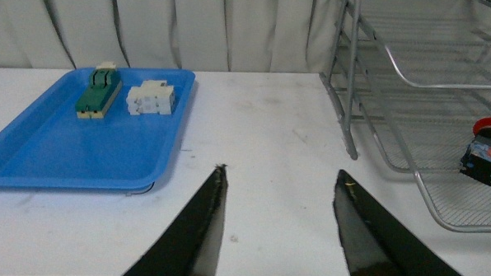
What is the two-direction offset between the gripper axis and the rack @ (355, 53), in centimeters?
15.5 cm to the right, then 11.8 cm down

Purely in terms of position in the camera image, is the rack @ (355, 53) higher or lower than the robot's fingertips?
higher

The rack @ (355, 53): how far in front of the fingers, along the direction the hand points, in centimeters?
about 38.2 cm

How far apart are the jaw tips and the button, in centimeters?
about 33.8 cm

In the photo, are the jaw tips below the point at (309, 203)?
no

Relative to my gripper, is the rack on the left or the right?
right

